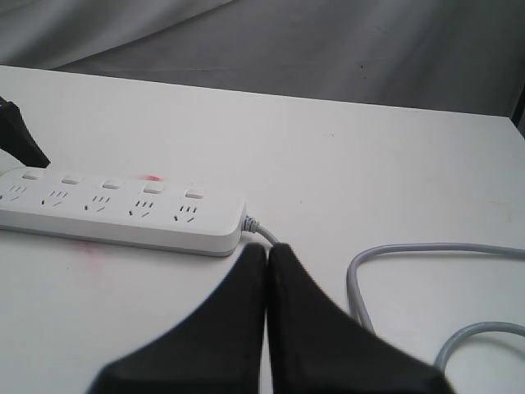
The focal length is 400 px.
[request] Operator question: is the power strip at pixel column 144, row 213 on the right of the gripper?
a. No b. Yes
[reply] a
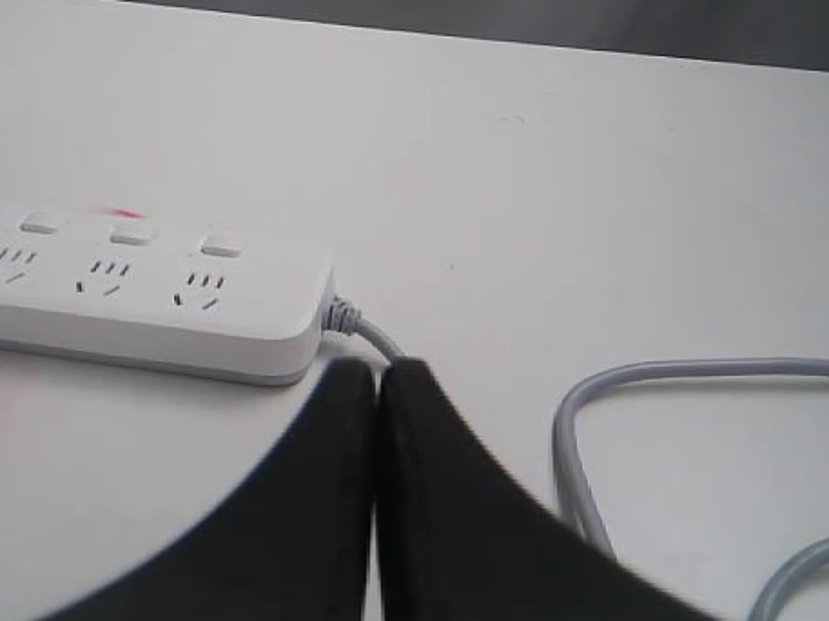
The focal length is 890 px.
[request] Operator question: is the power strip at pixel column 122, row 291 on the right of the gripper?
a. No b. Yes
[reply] a
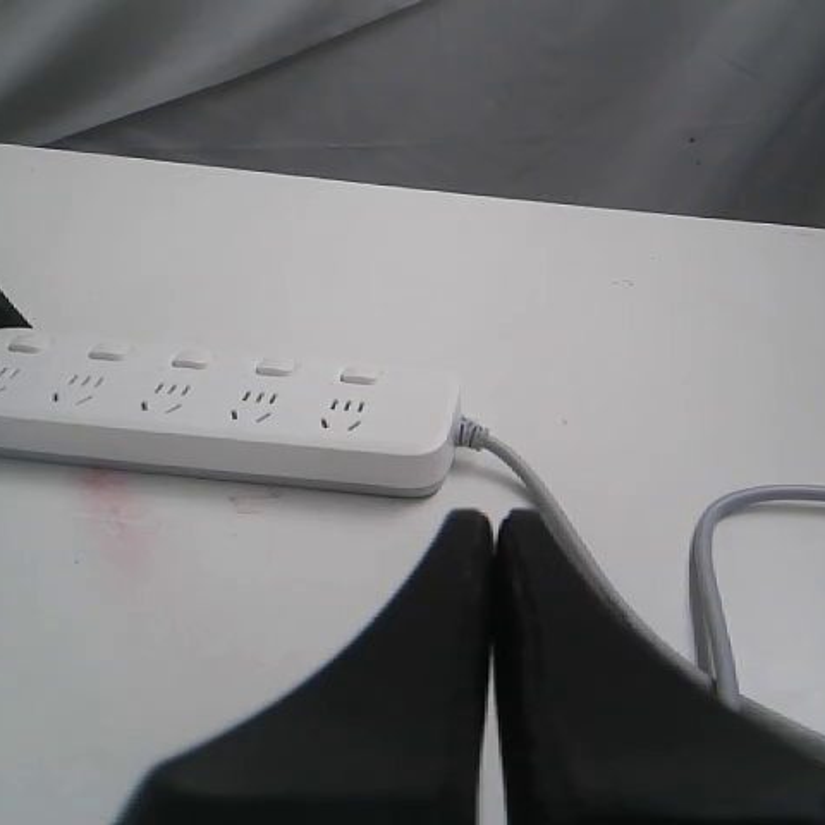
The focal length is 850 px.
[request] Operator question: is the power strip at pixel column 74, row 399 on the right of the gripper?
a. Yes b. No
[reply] b
